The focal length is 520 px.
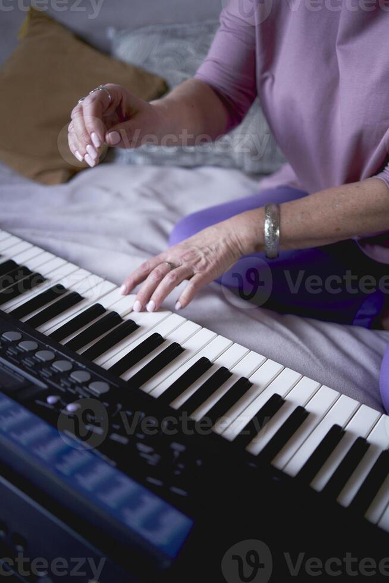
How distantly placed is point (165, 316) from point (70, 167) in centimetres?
92

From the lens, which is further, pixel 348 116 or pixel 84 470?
pixel 348 116

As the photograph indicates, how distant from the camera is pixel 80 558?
564 mm

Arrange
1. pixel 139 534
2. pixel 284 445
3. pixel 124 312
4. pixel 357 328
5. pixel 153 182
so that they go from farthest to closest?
pixel 153 182
pixel 357 328
pixel 124 312
pixel 284 445
pixel 139 534

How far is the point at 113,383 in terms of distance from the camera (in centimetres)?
73

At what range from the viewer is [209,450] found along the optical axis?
2.13 ft

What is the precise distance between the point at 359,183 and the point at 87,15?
1.31 m

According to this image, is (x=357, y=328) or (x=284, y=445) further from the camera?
(x=357, y=328)

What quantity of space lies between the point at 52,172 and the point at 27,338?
0.96 m

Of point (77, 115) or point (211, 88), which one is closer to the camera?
point (77, 115)

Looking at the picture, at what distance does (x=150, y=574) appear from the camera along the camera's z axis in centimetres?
54

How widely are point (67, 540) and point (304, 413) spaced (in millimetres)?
354

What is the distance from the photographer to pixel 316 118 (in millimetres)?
1135

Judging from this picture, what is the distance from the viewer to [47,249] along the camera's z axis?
1.25 m

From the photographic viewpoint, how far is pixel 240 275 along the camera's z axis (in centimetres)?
116

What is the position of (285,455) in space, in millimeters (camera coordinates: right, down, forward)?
(120, 215, 684)

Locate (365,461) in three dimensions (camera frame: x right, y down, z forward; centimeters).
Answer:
(23, 23, 69)

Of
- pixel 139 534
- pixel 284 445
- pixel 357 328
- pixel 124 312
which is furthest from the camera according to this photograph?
pixel 357 328

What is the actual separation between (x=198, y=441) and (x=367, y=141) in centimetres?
74

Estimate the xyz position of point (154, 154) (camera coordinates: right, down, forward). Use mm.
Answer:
(-130, -447, 1707)

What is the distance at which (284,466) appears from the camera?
670 mm

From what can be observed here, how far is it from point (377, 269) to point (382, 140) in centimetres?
31

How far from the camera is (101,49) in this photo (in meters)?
1.85
